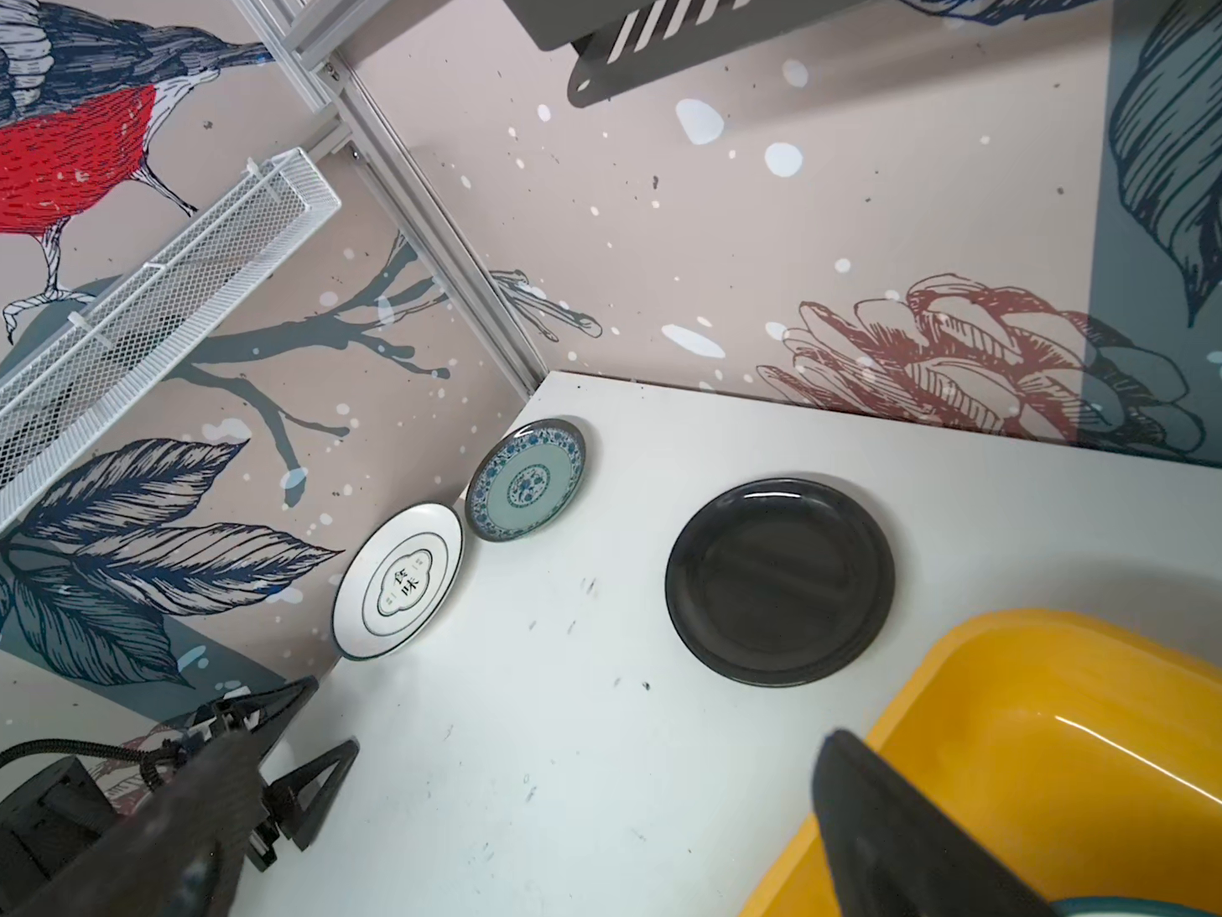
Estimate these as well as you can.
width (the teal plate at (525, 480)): 15.4 cm
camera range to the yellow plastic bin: 25.8 cm
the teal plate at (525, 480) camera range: 62.1 cm
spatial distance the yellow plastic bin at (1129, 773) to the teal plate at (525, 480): 47.1 cm
